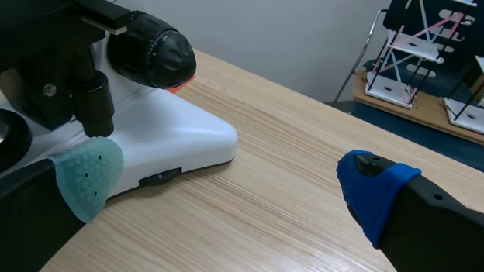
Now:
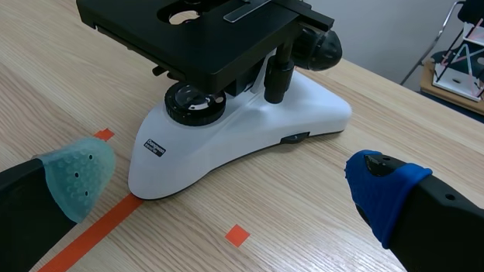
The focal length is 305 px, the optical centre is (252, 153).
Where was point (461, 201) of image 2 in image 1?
on the gripper
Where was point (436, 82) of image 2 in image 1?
[368, 91]
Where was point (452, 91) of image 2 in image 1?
[384, 99]
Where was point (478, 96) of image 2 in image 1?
[409, 103]
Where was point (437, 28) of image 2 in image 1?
[364, 36]
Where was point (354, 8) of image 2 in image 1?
[284, 20]
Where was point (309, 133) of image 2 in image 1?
[180, 169]
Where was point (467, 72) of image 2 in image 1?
[396, 79]
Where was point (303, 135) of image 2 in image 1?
[171, 172]
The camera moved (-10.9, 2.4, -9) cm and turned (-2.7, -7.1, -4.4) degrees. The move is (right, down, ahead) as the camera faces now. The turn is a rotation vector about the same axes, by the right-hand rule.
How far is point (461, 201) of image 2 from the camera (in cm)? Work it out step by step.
In image 1: it moves with the camera, so can't triangulate
Estimated depth ≈ 7.5 cm
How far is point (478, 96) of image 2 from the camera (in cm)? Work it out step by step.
In image 1: (409, 103)
Lens distortion: too large to triangulate
Estimated depth ≈ 100.5 cm
